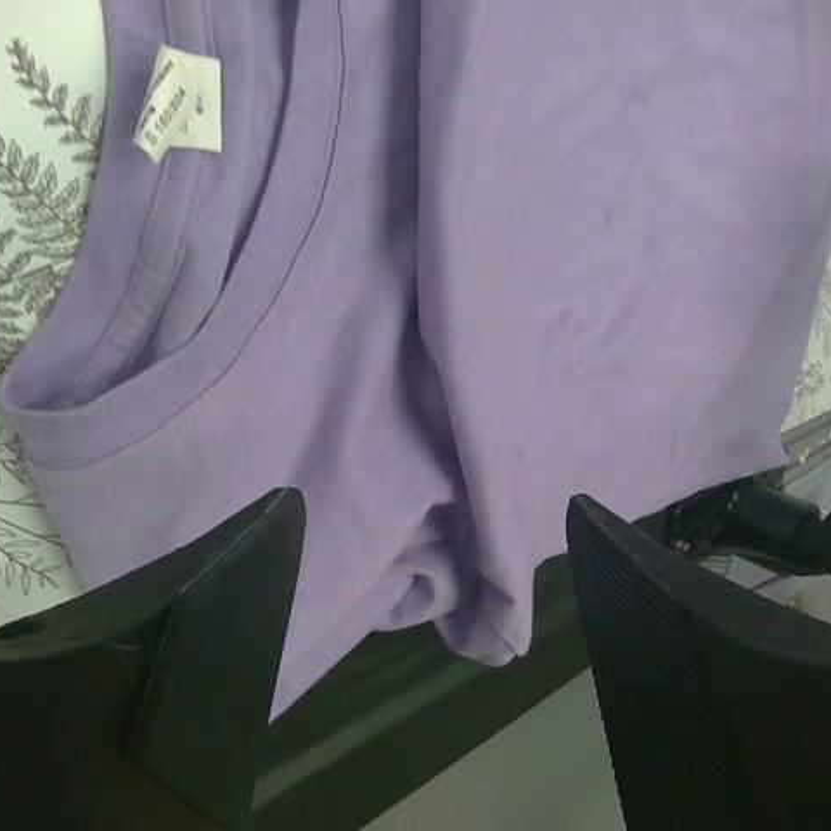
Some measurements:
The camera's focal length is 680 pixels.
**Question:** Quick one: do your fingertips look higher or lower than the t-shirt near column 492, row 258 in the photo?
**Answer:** The fingertips are lower in the photo.

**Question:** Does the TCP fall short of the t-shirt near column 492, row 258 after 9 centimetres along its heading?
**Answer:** yes

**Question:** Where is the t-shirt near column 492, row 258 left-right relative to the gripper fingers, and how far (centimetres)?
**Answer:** 2.5 centimetres right, more or less.

